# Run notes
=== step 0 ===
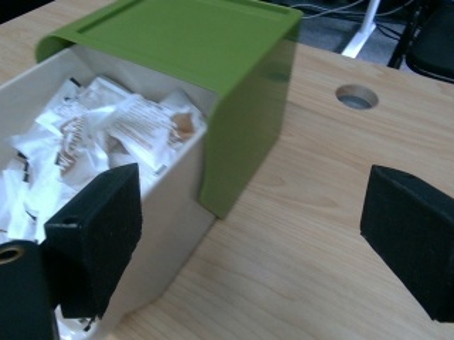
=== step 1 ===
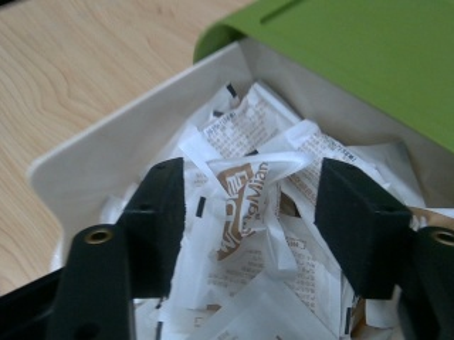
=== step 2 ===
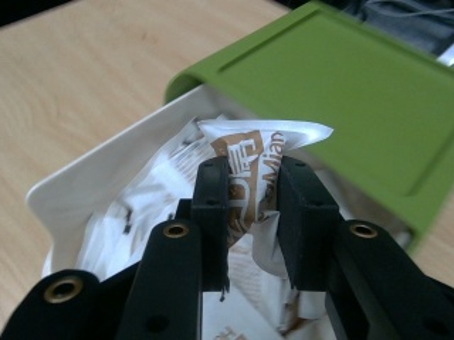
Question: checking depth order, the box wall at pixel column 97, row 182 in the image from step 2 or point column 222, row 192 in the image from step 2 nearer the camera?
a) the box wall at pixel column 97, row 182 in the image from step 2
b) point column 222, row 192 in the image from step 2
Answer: b

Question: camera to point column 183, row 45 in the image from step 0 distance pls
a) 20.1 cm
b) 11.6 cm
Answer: a

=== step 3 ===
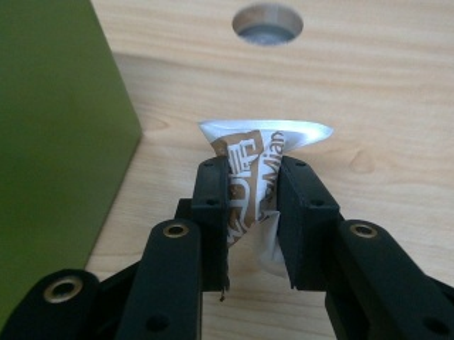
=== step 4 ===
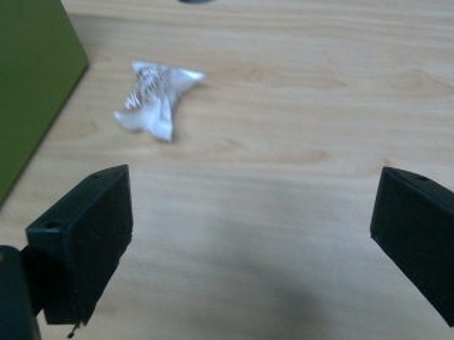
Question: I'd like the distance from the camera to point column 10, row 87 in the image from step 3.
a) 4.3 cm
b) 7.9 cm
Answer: b

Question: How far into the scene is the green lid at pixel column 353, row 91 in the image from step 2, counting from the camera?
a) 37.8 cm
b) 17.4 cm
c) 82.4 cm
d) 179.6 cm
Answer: b

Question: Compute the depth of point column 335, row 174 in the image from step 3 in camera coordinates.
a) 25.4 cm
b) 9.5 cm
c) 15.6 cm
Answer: c

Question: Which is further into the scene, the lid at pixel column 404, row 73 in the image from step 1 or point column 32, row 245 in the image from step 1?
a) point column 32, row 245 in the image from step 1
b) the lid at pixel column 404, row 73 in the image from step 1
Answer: a

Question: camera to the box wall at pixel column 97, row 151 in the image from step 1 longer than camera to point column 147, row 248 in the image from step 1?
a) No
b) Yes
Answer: b

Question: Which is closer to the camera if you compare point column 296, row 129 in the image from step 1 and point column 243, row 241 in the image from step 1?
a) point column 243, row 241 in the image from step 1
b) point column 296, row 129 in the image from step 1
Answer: a

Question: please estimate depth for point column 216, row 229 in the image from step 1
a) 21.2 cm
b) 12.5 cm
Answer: b

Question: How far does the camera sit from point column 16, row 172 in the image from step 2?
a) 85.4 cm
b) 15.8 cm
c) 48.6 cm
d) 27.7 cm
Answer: d

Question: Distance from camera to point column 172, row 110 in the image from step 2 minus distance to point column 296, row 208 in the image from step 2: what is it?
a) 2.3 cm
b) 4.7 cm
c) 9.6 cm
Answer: c

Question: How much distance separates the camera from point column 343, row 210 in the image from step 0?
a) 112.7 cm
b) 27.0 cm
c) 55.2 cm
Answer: b

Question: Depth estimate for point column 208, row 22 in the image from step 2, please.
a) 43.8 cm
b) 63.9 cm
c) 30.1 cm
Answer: a

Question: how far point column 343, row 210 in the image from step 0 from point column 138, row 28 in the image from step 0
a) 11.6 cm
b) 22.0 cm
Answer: b

